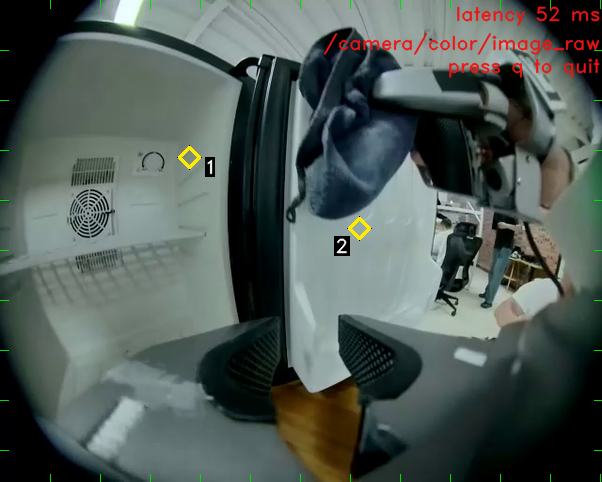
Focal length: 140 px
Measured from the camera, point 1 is 16.4 centimeters away.
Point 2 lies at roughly 18.1 centimeters from the camera.
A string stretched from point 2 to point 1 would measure 27.8 centimeters.
